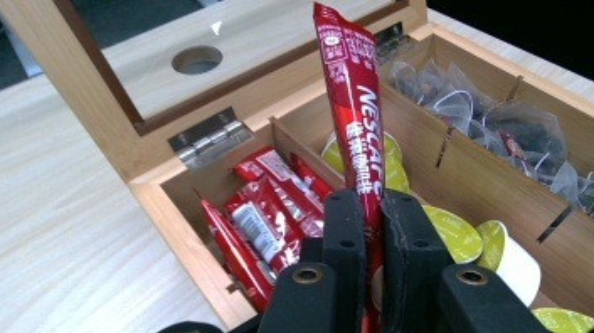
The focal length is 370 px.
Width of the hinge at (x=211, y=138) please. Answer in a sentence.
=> It's about 2.0 cm across.
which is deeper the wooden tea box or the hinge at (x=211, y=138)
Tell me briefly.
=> The hinge.
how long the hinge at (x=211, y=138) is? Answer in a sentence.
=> I make the hinge at (x=211, y=138) about 3.8 cm.
